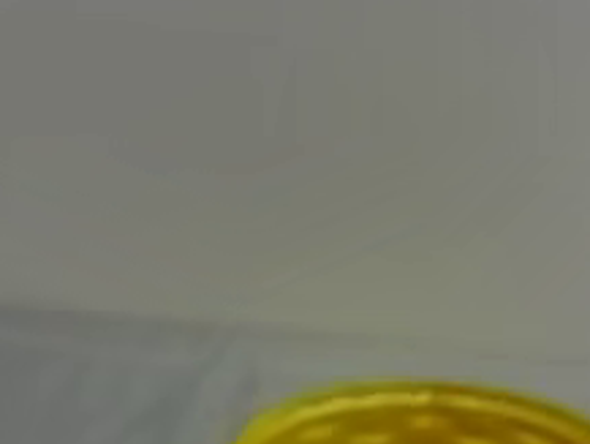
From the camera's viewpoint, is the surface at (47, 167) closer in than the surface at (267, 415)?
No
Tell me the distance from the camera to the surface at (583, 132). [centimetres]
Roughly 53.9 centimeters.
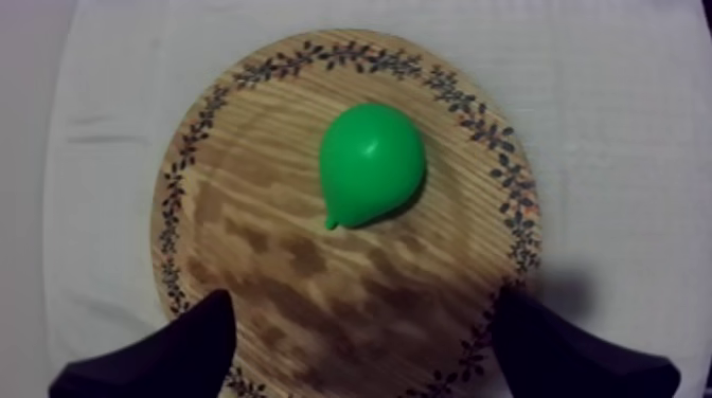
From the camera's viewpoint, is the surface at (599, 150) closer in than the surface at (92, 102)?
Yes
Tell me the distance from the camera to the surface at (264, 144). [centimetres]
Roughly 32.8 centimeters.
